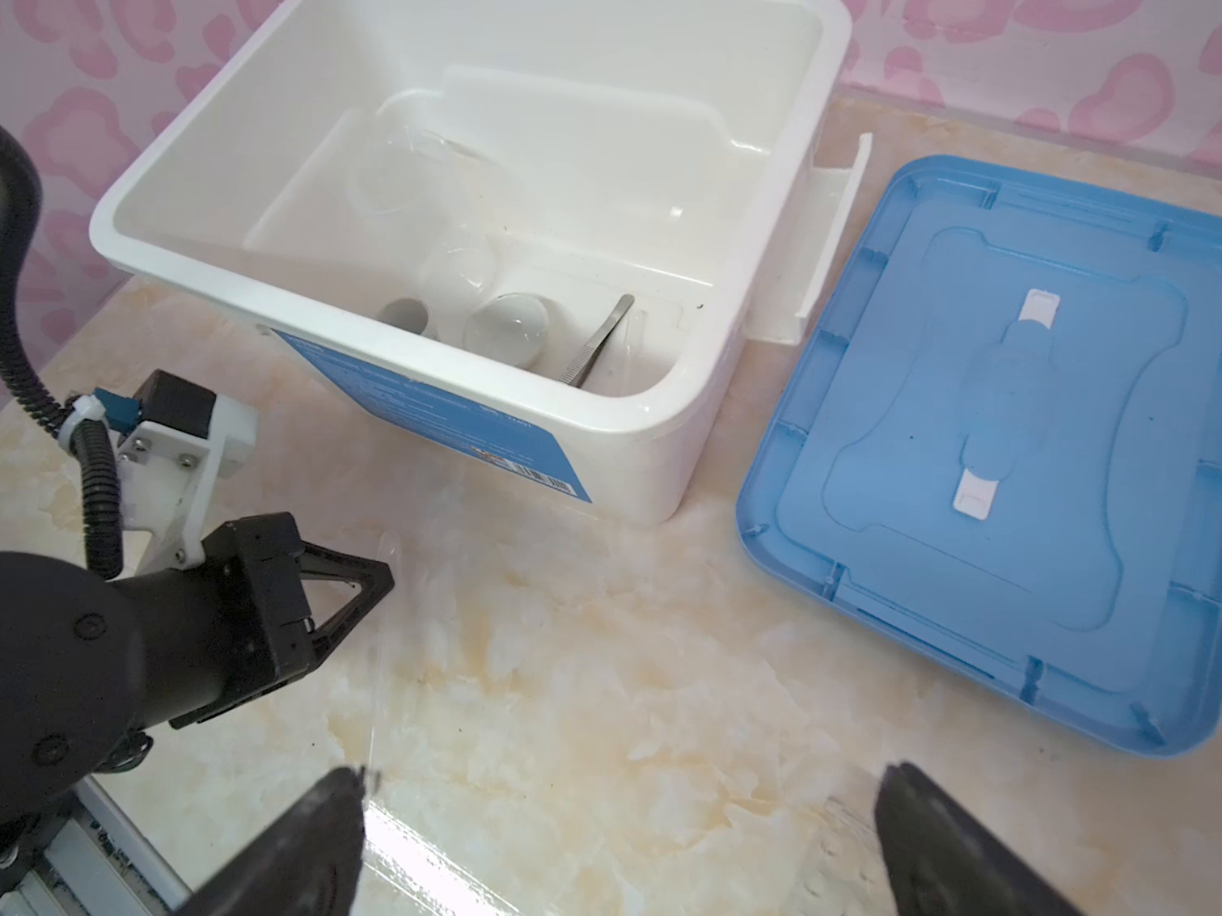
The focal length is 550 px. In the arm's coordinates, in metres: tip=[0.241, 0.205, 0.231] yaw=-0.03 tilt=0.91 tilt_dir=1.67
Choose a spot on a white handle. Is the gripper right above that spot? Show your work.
White handle: at (803, 251)
Spot straight below the gripper: (680, 766)
Offset right in the picture ≈ 0.068 m
Offset up in the picture ≈ 0.181 m
Picture right, in the arm's axes = (cos(yaw), sin(yaw)) = (cos(-0.03), sin(-0.03)) = (1.000, -0.030)
Picture up, in the arm's axes = (-sin(yaw), cos(yaw)) = (0.030, 1.000)
Move = offset right * picture right + offset up * picture up = 0.068 * (1.000, -0.030) + 0.181 * (0.030, 1.000) = (0.073, 0.179) m
New position = tip + move = (0.241, 0.205) + (0.073, 0.179) = (0.314, 0.384) m
Length of the move = sqrt(0.073^2 + 0.179^2) = 0.193 m
Lined up (within 0.02 m)? 0.193 >= 0.02, so no
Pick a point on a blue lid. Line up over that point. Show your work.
Blue lid: at (1008, 476)
Spot straight below the gripper: (680, 766)
Offset right in the picture ≈ 0.201 m
Offset up in the picture ≈ 0.144 m
Picture right, in the arm's axes = (cos(yaw), sin(yaw)) = (cos(-0.03), sin(-0.03)) = (1.000, -0.030)
Picture up, in the arm's axes = (-sin(yaw), cos(yaw)) = (0.030, 1.000)
Move = offset right * picture right + offset up * picture up = 0.201 * (1.000, -0.030) + 0.144 * (0.030, 1.000) = (0.205, 0.138) m
New position = tip + move = (0.241, 0.205) + (0.205, 0.138) = (0.446, 0.343) m
Length of the move = sqrt(0.205^2 + 0.138^2) = 0.247 m
Already lined up (within 0.02 m)? 0.247 >= 0.02, so no
